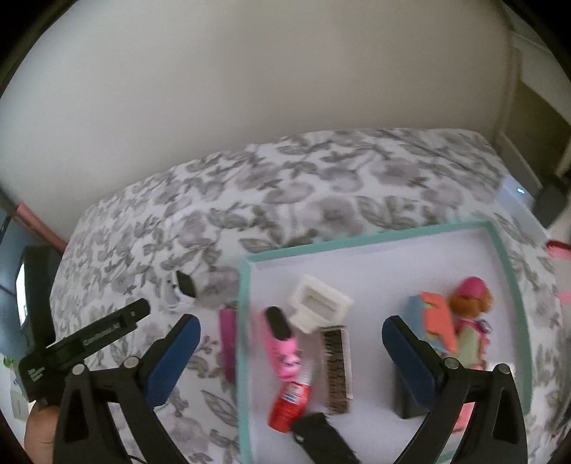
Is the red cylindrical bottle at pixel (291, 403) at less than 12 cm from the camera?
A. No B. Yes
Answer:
A.
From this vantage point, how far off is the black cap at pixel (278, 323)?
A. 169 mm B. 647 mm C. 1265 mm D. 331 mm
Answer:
A.
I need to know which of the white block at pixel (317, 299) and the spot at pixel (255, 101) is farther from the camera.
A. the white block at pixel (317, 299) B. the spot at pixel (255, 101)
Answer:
B.
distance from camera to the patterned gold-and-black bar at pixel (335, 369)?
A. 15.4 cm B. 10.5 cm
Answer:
A.
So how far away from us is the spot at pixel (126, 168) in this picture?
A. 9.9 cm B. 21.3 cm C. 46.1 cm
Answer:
C.
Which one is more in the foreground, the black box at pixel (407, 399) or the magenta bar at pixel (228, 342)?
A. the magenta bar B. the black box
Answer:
B.
